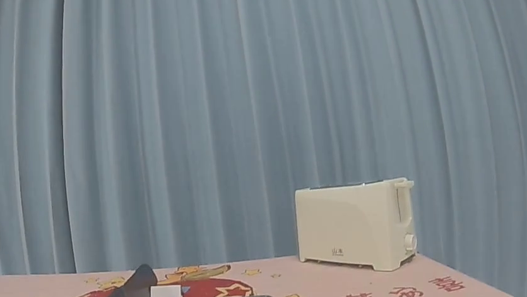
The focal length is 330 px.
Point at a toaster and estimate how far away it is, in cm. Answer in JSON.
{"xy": [359, 222], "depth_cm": 57.9}
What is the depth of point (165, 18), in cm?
129.7
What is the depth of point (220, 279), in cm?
64.2
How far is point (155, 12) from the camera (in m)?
1.297
